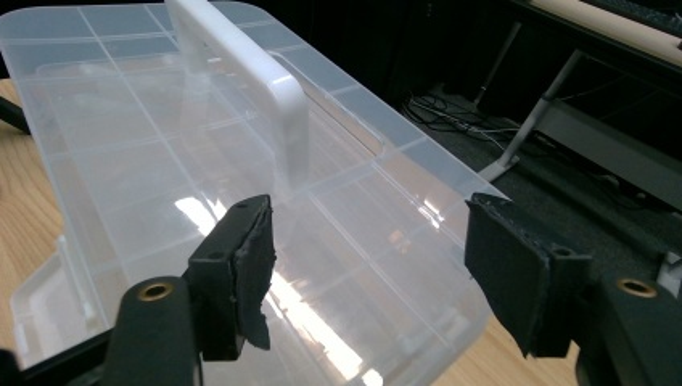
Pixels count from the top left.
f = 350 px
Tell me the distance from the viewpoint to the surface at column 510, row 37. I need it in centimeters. 174.9 cm
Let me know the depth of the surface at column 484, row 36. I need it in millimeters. 1831 mm
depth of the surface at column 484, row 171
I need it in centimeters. 158.3 cm
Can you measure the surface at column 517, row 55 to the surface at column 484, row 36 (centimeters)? 19.7 cm
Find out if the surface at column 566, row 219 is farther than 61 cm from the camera Yes
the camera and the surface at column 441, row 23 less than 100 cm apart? No
